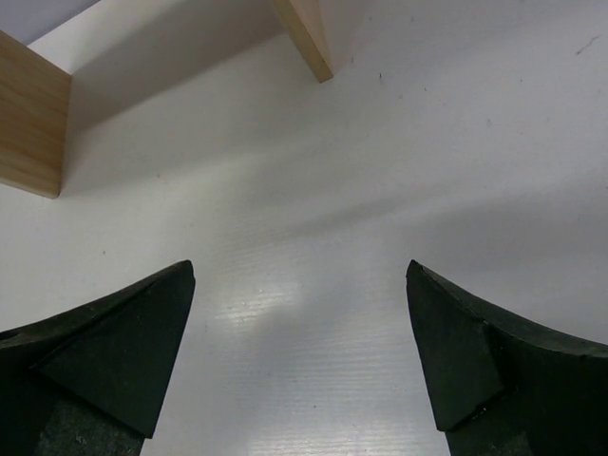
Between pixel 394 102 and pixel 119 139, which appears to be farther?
pixel 119 139

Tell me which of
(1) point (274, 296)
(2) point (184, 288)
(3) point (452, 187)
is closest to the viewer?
(2) point (184, 288)

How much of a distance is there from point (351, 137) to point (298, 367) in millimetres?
195

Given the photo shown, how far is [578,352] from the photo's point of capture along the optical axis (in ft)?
0.203

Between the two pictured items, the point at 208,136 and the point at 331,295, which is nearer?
the point at 331,295

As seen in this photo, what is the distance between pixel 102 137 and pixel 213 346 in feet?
1.049

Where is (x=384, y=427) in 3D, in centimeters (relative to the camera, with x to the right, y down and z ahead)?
(5.0, 13.8, 25.4)

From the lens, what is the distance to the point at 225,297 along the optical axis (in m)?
0.334

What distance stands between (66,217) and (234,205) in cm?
25.2

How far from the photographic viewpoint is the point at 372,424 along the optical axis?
10.14 inches

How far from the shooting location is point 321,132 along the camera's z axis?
338 millimetres

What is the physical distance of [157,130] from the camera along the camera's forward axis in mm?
433

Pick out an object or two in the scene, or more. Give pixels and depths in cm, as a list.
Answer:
- table [380, 142]: 31.2 cm

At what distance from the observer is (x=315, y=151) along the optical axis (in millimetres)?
335

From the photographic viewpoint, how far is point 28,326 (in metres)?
0.083

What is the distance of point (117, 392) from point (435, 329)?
0.089 m

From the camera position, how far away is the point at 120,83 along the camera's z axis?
48.8 centimetres

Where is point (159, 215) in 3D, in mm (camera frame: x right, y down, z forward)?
(-162, -12, 395)
